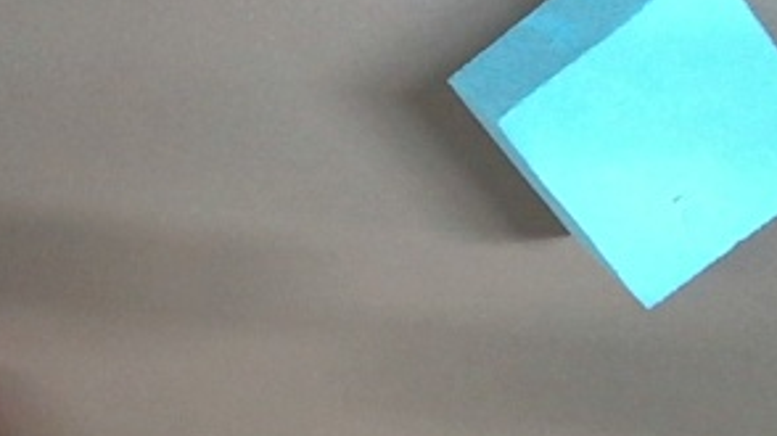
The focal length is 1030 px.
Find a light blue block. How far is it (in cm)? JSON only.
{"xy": [643, 101], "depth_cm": 23.0}
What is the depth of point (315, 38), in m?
0.284
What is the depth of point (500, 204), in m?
0.295
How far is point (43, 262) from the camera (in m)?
0.300
